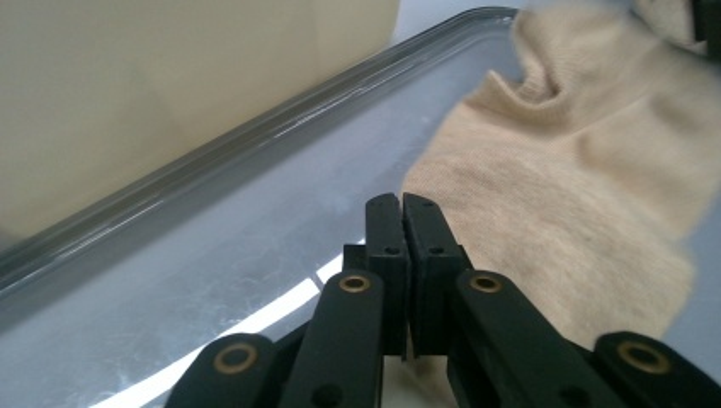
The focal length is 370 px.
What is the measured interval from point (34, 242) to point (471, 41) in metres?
0.187

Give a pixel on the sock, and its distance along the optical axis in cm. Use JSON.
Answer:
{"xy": [562, 186], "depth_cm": 11.3}

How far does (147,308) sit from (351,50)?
12.0 cm

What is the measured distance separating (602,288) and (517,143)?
53 mm

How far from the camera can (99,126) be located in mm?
104

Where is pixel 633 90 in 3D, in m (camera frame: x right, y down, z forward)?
(0.106, -0.044, 0.143)

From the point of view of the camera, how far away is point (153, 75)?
0.103 meters

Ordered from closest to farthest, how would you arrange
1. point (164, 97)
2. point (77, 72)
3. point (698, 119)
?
1. point (77, 72)
2. point (164, 97)
3. point (698, 119)

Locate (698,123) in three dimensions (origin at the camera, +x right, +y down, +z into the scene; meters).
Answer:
(0.122, -0.029, 0.132)

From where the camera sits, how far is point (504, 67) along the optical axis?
0.540 ft

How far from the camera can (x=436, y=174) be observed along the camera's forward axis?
118 millimetres

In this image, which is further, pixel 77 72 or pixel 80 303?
pixel 80 303

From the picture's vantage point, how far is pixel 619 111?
14.0 cm

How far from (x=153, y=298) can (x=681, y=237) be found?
6.51 inches

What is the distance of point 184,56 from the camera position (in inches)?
4.15

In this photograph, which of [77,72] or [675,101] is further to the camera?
[675,101]

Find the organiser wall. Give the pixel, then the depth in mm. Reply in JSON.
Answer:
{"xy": [169, 84], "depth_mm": 109}

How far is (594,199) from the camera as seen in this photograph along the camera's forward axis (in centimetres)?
11.1

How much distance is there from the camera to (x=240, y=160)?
139 millimetres
